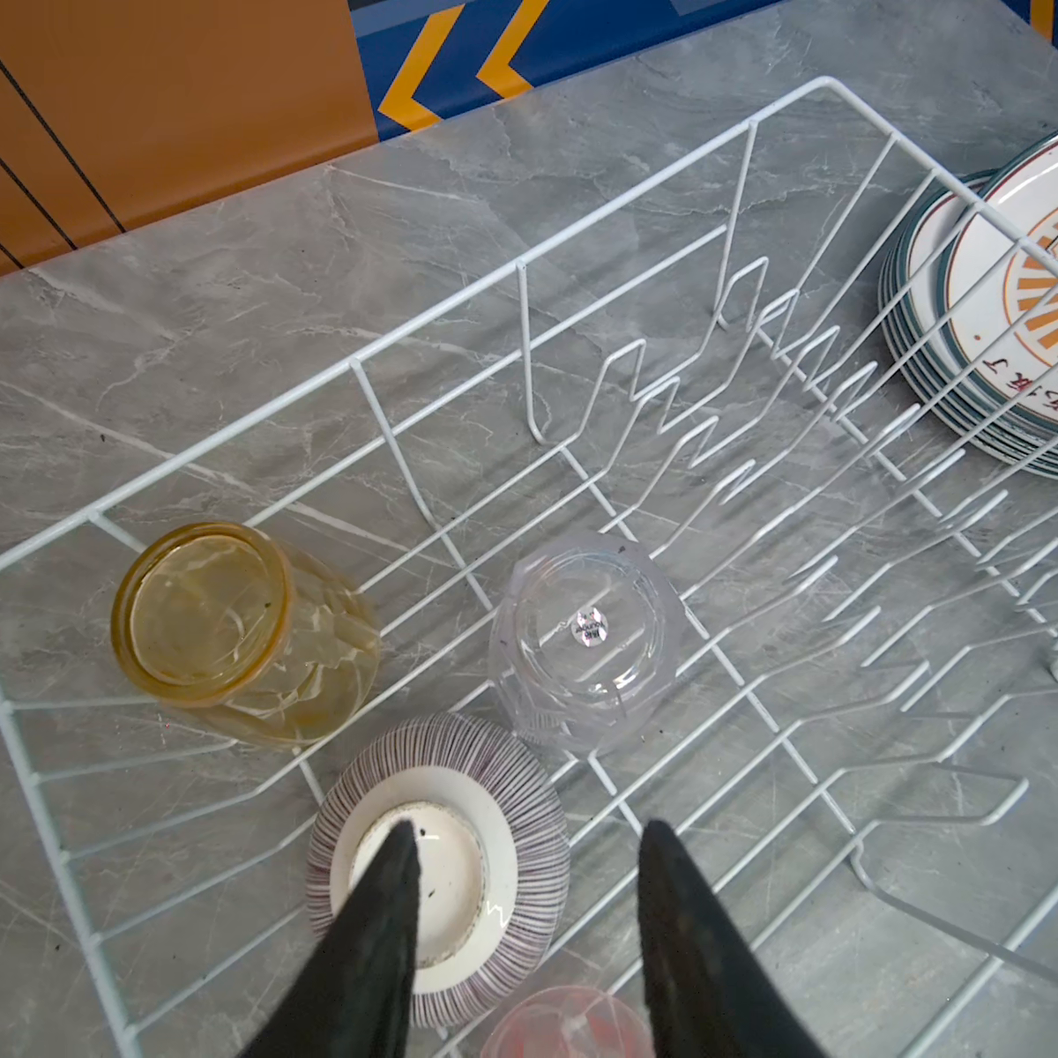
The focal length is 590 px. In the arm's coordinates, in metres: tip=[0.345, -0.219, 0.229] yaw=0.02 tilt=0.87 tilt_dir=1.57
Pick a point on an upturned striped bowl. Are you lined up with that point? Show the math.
Upturned striped bowl: pixel (531, 825)
Going straight down, the gripper lands at: (518, 821)
Offset right in the picture ≈ 0.005 m
Offset up in the picture ≈ -0.002 m
Picture right, in the arm's axes = (cos(yaw), sin(yaw)) = (cos(0.02), sin(0.02)) = (1.000, 0.020)
Picture up, in the arm's axes = (-sin(yaw), cos(yaw)) = (-0.020, 1.000)
Move = offset right × picture right + offset up × picture up = 0.005 × (1.000, 0.020) + (-0.002) × (-0.020, 1.000) = (0.005, -0.002) m
Target = tip + move = (0.345, -0.219) + (0.005, -0.002) = (0.350, -0.221) m
Distance to move = √(0.005² + (-0.002)²) = 0.005 m
Lined up (within 0.02 m)? 0.005 < 0.02, so yes
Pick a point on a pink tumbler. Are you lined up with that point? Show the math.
Pink tumbler: pixel (557, 1021)
Going straight down, the gripper lands at: (518, 821)
Offset right in the picture ≈ 0.018 m
Offset up in the picture ≈ -0.078 m
Picture right, in the arm's axes = (cos(yaw), sin(yaw)) = (cos(0.02), sin(0.02)) = (1.000, 0.020)
Picture up, in the arm's axes = (-sin(yaw), cos(yaw)) = (-0.020, 1.000)
Move = offset right × picture right + offset up × picture up = 0.018 × (1.000, 0.020) + (-0.078) × (-0.020, 1.000) = (0.020, -0.078) m
Target = tip + move = (0.345, -0.219) + (0.020, -0.078) = (0.365, -0.297) m
Distance to move = √(0.020² + (-0.078)²) = 0.081 m
Lined up (within 0.02 m)? 0.081 ≥ 0.02, so no
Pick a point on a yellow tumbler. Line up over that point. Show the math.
Yellow tumbler: pixel (218, 614)
Going straight down, the gripper lands at: (518, 821)
Offset right in the picture ≈ -0.107 m
Offset up in the picture ≈ 0.065 m
Picture right, in the arm's axes = (cos(yaw), sin(yaw)) = (cos(0.02), sin(0.02)) = (1.000, 0.020)
Picture up, in the arm's axes = (-sin(yaw), cos(yaw)) = (-0.020, 1.000)
Move = offset right × picture right + offset up × picture up = -0.107 × (1.000, 0.020) + 0.065 × (-0.020, 1.000) = (-0.108, 0.063) m
Target = tip + move = (0.345, -0.219) + (-0.108, 0.063) = (0.237, -0.156) m
Distance to move = √((-0.108)² + 0.063²) = 0.125 m
Lined up before moving (within 0.02 m)? 0.125 ≥ 0.02, so no
